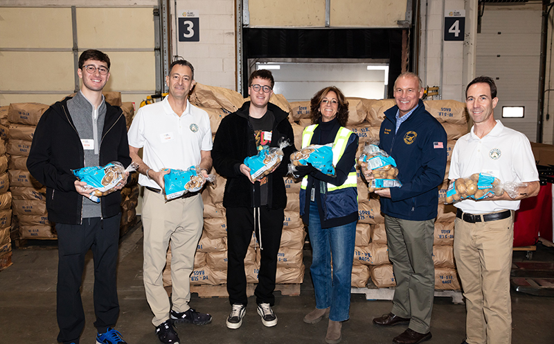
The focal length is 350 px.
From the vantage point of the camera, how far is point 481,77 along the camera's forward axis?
2.35m

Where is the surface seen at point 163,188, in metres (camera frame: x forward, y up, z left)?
(2.51, -0.12, 0.80)

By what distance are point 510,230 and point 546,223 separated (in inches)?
131

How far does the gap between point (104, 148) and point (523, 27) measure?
29.2 ft

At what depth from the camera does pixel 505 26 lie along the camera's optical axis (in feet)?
25.3

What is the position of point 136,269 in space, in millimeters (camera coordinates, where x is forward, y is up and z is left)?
(4309, -1182, 1704)

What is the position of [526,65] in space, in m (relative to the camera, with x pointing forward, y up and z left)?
(7.80, 2.34, -5.49)

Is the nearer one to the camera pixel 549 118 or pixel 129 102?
pixel 129 102

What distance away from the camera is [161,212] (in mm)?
2717

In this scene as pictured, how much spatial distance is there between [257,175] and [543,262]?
414 cm

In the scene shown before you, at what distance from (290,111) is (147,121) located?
151 centimetres

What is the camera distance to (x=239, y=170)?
2.68 m

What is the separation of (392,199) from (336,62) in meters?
4.77

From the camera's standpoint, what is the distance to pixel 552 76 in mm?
7742

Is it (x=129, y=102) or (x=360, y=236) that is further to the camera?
(x=129, y=102)

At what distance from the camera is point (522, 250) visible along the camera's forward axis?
15.6 ft

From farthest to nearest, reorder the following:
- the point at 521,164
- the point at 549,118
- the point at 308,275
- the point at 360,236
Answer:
the point at 549,118, the point at 308,275, the point at 360,236, the point at 521,164

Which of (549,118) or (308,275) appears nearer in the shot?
(308,275)

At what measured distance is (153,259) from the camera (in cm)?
275

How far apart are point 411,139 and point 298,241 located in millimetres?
1491

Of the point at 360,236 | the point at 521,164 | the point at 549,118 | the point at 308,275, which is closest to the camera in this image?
the point at 521,164

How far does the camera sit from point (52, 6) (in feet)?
20.3

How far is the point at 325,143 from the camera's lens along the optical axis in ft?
8.98
